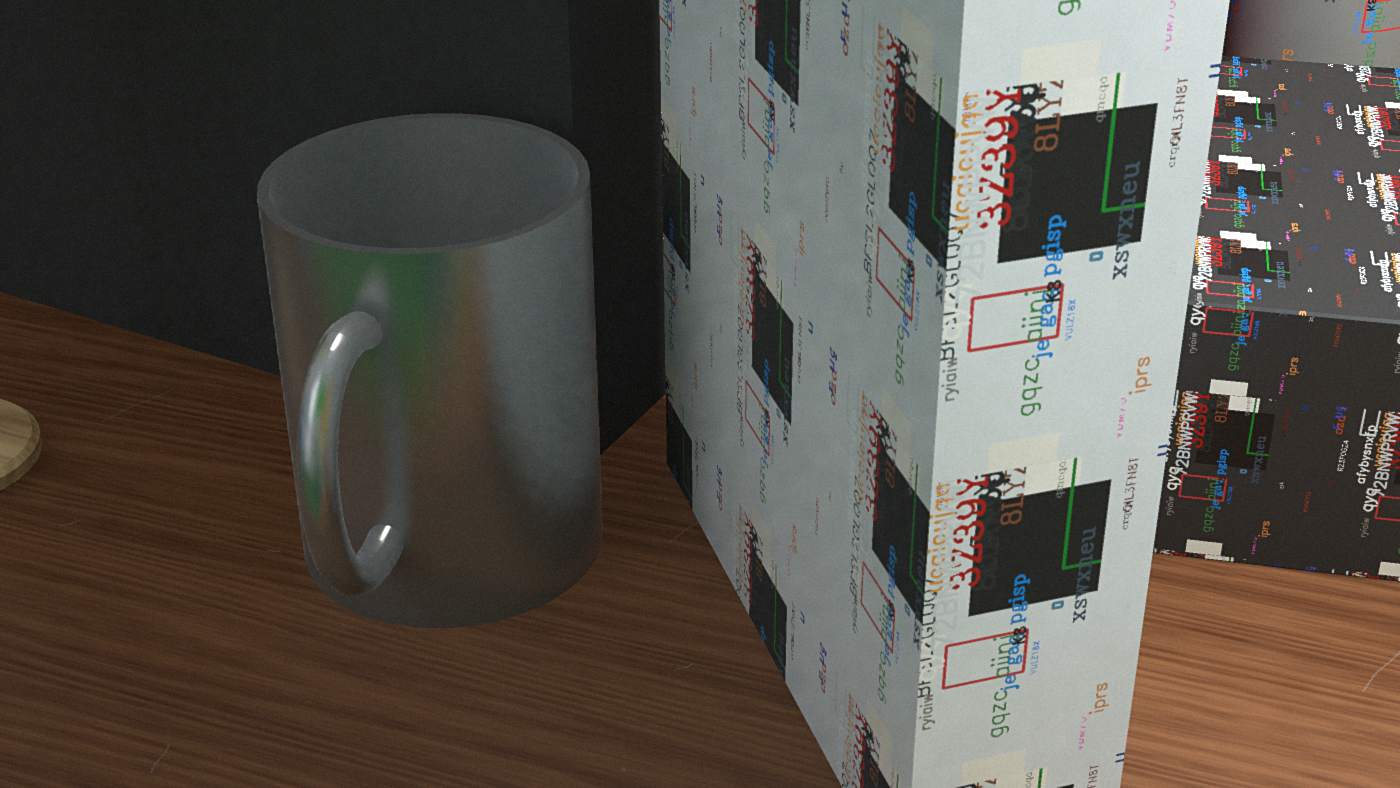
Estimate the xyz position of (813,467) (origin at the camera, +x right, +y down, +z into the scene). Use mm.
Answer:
(26, 17, 462)

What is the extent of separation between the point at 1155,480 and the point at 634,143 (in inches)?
8.86

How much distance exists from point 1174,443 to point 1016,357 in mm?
179

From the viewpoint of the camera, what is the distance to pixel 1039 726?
43.3 cm

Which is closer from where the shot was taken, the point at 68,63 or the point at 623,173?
the point at 623,173

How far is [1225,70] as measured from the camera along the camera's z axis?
0.658 metres

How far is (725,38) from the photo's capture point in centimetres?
47.6

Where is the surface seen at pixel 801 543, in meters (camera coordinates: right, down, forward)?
(0.025, 0.036, 0.481)

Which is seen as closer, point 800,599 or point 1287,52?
point 800,599

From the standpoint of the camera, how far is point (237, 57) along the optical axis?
59.4 centimetres

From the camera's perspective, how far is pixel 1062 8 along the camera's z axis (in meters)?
0.345

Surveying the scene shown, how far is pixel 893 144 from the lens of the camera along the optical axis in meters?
0.381

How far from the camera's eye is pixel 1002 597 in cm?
41.1

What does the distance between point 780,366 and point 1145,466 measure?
103 millimetres

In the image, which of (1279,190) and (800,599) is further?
(1279,190)

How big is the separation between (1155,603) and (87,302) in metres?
0.373

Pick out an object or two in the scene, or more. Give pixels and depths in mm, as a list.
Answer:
- mug (438,363): 494 mm

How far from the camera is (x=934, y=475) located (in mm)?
389
